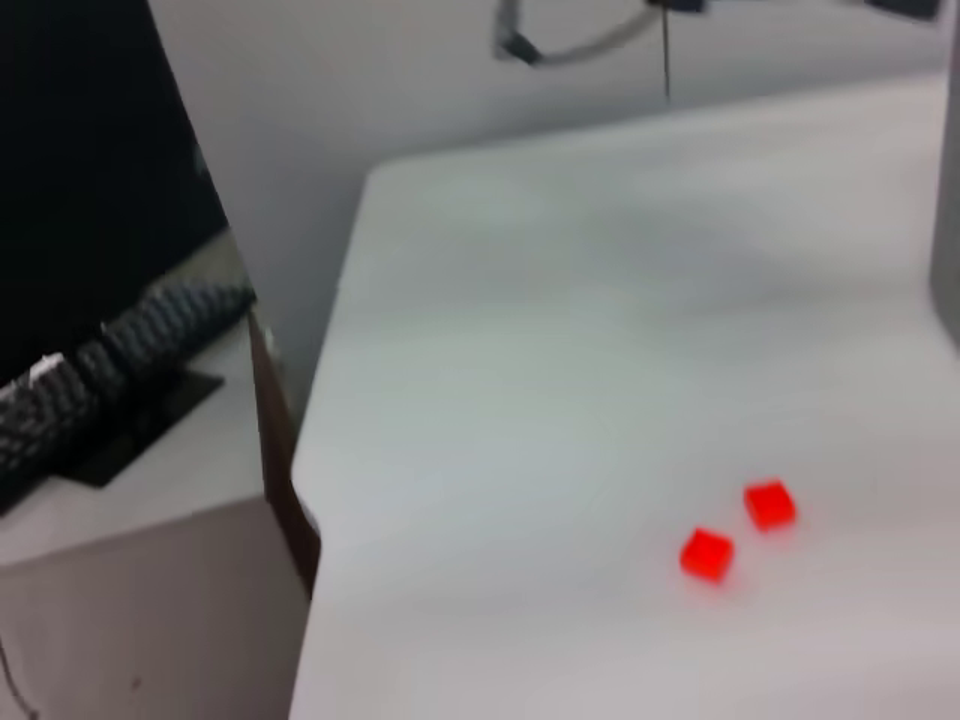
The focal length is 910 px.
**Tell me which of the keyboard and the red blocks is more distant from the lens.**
The keyboard is further away.

